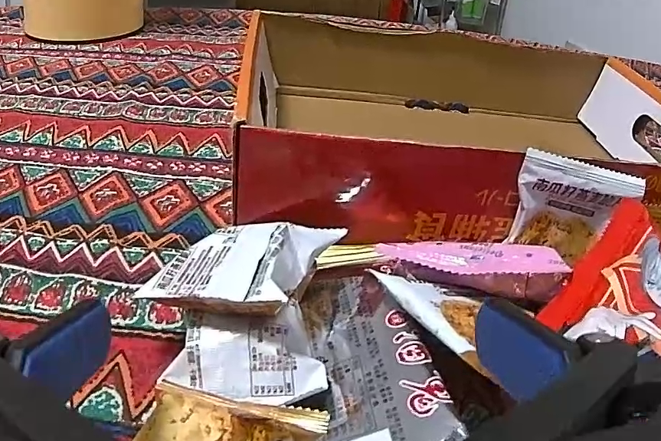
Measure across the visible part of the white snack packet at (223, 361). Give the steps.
Physical size ≈ 5.4 cm
Opposite edges: (165, 370), (310, 349)
Apparent size = sqrt((310 - 165)^2 + (370 - 349)^2) = 147 px
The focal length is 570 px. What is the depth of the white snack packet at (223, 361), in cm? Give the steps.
Depth = focal length * physical size / apparent size = 570 * 5.4 / 147 = 20.9 cm
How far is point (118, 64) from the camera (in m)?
0.519
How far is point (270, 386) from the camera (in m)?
0.193
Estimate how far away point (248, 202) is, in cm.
27.0
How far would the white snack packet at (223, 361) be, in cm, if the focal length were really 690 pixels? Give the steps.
Depth = focal length * physical size / apparent size = 690 * 5.4 / 147 = 25.3 cm
